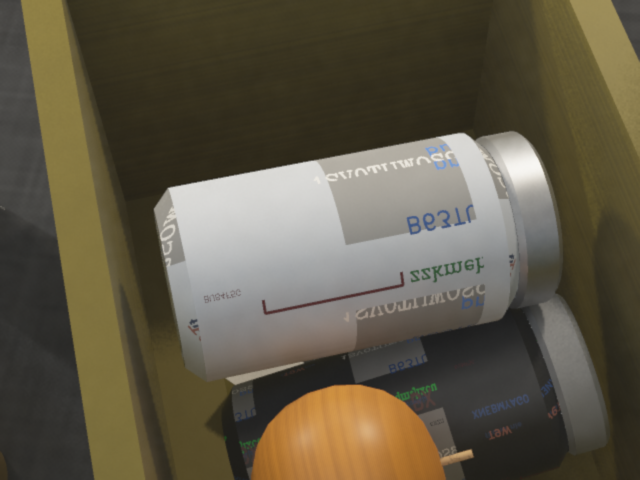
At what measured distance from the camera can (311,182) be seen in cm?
39.9

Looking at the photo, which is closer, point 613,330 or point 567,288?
point 613,330

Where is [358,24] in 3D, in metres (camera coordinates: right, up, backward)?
(0.016, 0.090, -0.518)

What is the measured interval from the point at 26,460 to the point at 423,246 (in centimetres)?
22.9

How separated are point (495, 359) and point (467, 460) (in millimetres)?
36

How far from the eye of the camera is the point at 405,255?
392 mm

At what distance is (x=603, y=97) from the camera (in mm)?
419

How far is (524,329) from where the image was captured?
429mm

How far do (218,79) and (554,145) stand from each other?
145 mm

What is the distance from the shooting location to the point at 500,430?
41.9 cm

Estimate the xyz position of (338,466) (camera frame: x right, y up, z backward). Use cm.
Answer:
(0.5, -6.6, -35.9)

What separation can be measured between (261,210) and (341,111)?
0.610 feet

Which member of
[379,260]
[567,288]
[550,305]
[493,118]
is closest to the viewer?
[379,260]

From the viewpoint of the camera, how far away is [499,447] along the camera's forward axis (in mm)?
421

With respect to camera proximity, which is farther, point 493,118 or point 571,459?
point 493,118

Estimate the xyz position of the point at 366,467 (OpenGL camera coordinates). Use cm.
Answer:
(1.3, -6.6, -35.9)

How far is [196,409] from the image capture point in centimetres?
53.7

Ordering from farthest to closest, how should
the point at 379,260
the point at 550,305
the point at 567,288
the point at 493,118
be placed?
1. the point at 493,118
2. the point at 567,288
3. the point at 550,305
4. the point at 379,260

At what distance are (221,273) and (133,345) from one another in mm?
57

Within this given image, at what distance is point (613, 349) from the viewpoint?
46.5 centimetres

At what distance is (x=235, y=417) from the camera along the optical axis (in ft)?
1.414

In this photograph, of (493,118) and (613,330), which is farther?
(493,118)

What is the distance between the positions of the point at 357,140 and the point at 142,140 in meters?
0.105
